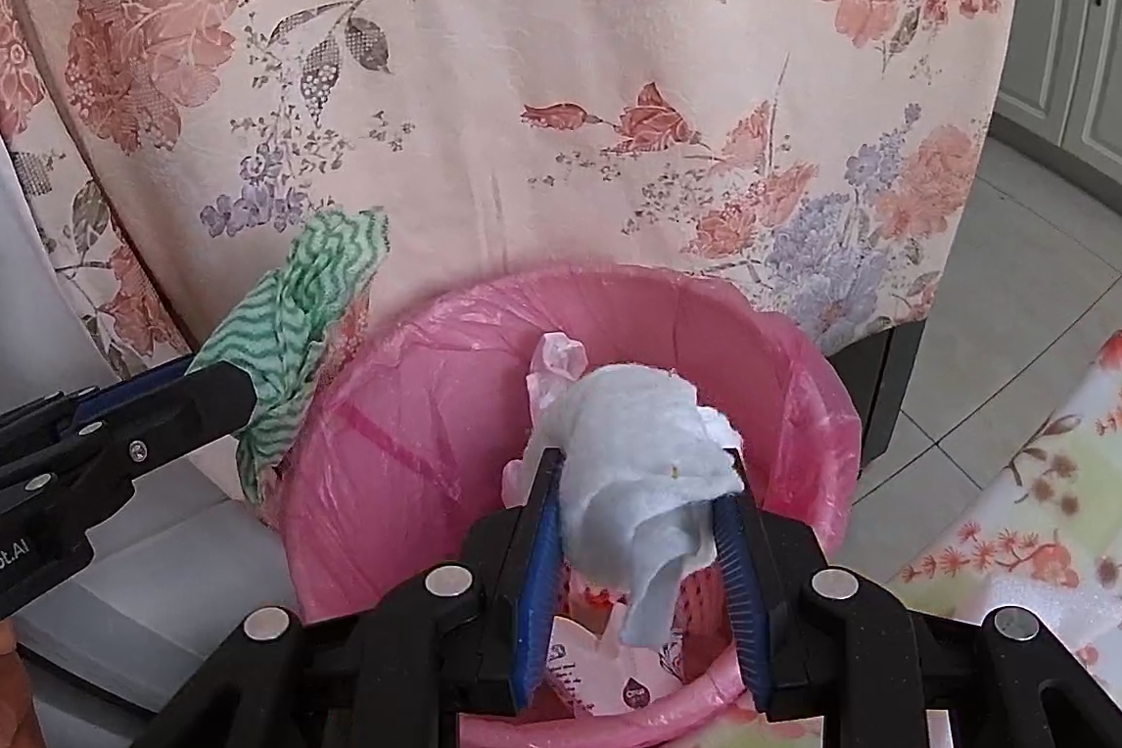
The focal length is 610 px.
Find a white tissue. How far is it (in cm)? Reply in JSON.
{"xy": [645, 468], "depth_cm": 10.2}
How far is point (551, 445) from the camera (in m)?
0.115
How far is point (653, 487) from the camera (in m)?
0.100
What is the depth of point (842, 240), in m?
0.479
